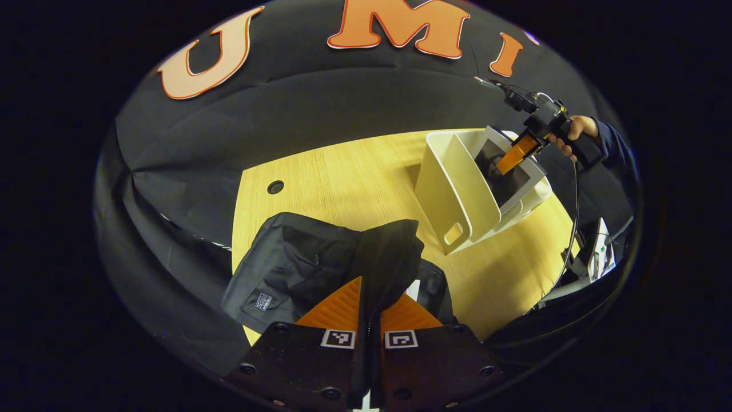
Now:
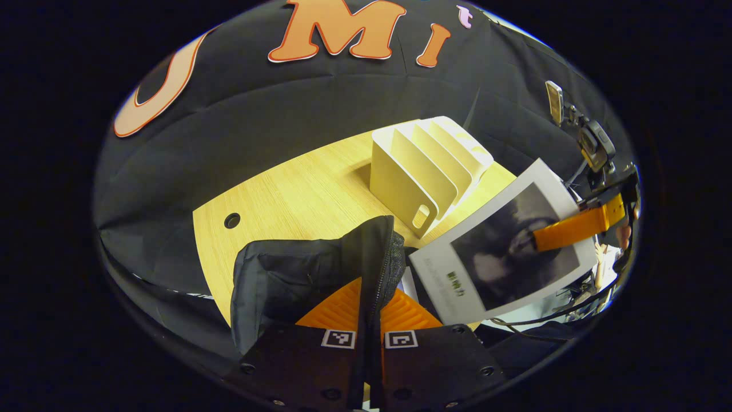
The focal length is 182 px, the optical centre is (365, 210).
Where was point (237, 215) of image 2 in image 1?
[281, 183]
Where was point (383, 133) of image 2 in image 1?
[439, 137]
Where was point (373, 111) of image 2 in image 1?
[440, 111]
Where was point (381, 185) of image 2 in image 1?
[426, 189]
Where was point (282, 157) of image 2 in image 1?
[339, 139]
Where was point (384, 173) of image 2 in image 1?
[430, 178]
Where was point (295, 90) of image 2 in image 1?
[359, 77]
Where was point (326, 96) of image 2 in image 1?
[392, 87]
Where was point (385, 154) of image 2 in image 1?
[435, 160]
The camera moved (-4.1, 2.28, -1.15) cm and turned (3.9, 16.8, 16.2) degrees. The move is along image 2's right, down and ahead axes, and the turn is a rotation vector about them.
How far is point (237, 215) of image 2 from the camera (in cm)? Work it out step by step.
In image 1: (281, 183)
Lens distortion: too large to triangulate
Depth by eye ~ 43.2 cm
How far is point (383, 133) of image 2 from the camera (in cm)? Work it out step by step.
In image 1: (439, 137)
Lens distortion: too large to triangulate
Depth by eye ~ 40.2 cm
